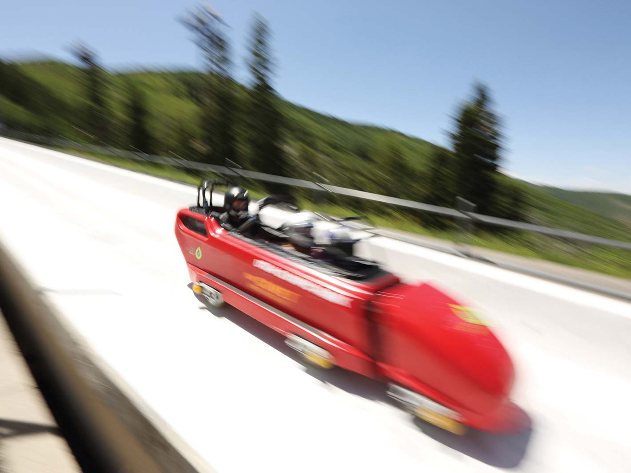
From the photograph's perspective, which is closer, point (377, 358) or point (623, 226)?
point (377, 358)

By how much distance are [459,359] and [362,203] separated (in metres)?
3.66

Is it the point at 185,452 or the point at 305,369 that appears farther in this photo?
the point at 305,369

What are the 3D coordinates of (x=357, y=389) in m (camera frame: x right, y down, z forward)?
(0.24, 0.88, 2.20)

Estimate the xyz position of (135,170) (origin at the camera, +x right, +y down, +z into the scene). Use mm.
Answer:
(-4520, -1651, 9533)

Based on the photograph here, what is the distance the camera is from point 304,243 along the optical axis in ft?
8.47

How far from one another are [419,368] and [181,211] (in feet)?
8.40

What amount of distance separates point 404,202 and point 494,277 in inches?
47.9

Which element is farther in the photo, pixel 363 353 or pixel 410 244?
pixel 410 244

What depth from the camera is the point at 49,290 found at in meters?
3.02

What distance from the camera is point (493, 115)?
90.7 feet

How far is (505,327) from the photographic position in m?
2.76

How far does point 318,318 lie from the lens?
7.36 feet

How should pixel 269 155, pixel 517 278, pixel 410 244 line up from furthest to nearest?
1. pixel 269 155
2. pixel 410 244
3. pixel 517 278

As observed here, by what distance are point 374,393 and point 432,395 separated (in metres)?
0.44

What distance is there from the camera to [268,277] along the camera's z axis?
2.48 m

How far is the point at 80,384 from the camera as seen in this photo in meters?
2.16

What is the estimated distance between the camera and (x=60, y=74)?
7526 centimetres

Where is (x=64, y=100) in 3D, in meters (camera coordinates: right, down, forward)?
(-39.53, -21.37, 59.48)

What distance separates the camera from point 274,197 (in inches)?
121

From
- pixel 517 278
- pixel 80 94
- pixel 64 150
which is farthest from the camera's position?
pixel 80 94

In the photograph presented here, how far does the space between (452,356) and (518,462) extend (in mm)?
587

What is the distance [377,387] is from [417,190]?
99.3 feet
